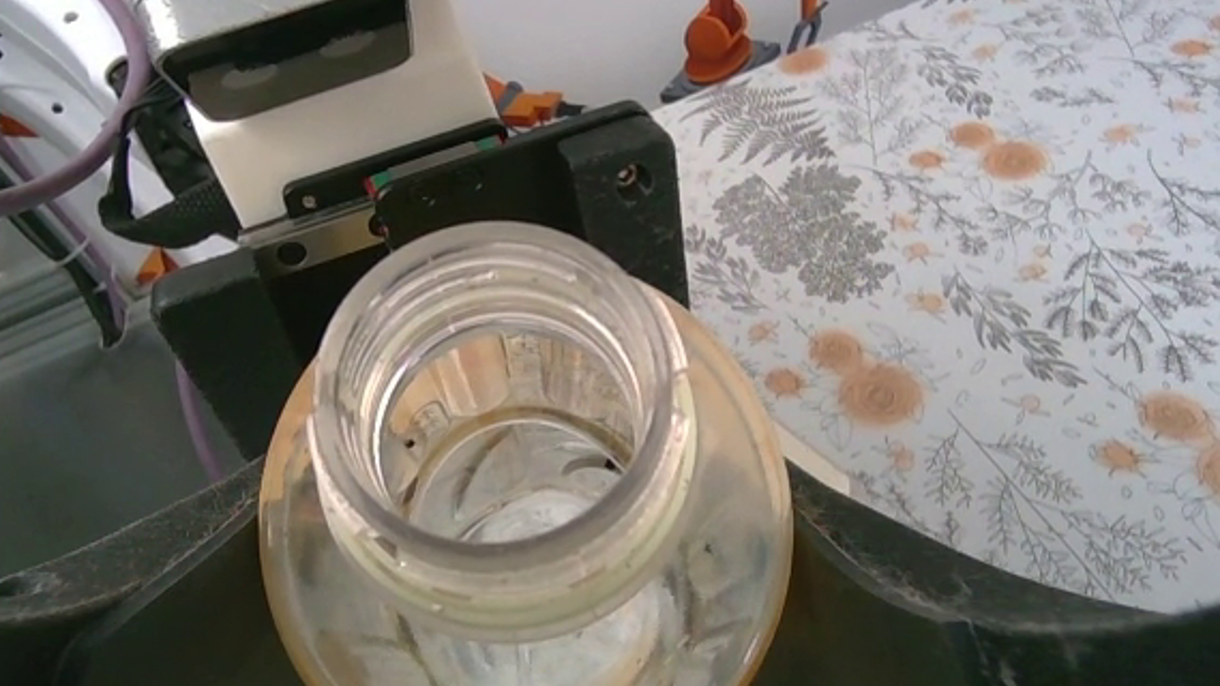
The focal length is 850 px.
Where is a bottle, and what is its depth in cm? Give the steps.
Position in the image: (526, 500)
Edges: (292, 401), (764, 650)
Size in the image = sqrt((764 - 292)**2 + (650 - 401)**2) = 534 px
Physical size ~ 6.4 cm
Distance from the camera = focal length * physical size / size in the image = 850 * 6.4 / 534 = 10.2 cm
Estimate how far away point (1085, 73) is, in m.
0.618
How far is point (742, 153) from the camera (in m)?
0.681
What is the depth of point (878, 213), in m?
0.591
